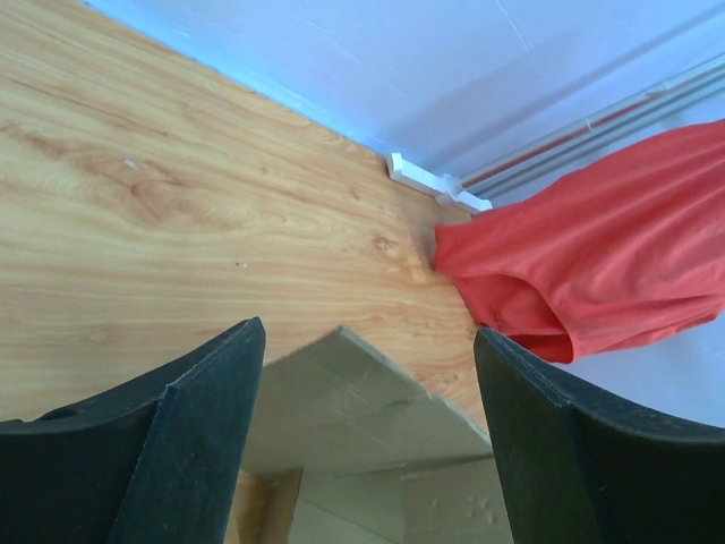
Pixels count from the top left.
From the lens, pixel (500, 54) is about 54.3 cm away.
The straight-line distance between pixel (393, 410) and pixel (501, 381) is 9.7 cm.
Comparing pixel (74, 243) with pixel (393, 410), the object at greater depth is pixel (74, 243).
Pixel (538, 36) appears at a camera distance of 53.0 cm.
The vector from pixel (224, 376) to pixel (500, 54) has a length of 56.1 cm.
Going straight from pixel (74, 243) to pixel (327, 22) covers 31.5 cm.
